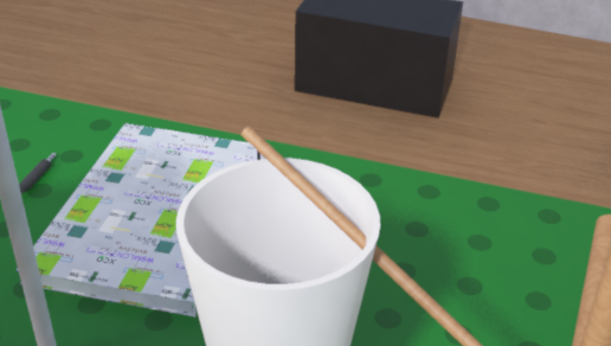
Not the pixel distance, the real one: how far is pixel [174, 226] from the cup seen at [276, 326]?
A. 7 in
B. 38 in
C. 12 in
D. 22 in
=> C
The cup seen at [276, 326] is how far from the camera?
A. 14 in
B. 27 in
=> A
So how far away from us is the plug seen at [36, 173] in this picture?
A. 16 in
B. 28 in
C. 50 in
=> B
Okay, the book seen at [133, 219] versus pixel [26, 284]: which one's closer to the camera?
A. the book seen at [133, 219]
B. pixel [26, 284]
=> B
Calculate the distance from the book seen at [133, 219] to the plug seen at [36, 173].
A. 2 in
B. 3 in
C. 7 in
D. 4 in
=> D
